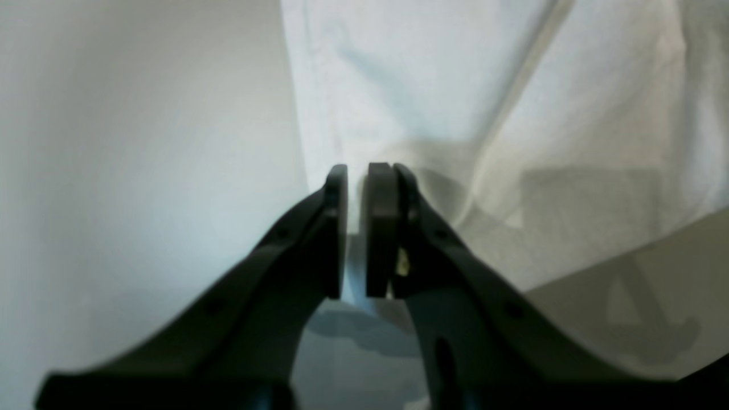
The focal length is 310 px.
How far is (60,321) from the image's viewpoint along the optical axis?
165mm

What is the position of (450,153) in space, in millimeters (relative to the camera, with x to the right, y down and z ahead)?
(33, -23, 130)

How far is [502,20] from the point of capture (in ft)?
0.417

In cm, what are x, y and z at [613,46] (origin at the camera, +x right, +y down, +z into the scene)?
(10.3, -6.9, 13.0)

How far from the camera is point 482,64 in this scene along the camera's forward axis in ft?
0.431

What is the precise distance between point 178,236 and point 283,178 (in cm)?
6.1

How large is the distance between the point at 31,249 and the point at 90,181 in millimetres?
55

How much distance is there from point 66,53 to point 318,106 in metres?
0.123

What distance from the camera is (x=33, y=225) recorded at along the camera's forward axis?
0.516ft

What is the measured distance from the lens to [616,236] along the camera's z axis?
139 millimetres

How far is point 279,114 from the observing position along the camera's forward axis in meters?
0.134

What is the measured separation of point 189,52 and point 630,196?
20.4 cm

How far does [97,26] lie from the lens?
136mm

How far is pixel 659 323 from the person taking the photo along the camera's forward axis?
0.143 meters

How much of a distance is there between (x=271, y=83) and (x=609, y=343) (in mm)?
196

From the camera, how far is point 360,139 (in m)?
0.129

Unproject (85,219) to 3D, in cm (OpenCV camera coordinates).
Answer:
(-14.3, 0.6, 15.4)

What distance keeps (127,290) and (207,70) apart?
118 mm
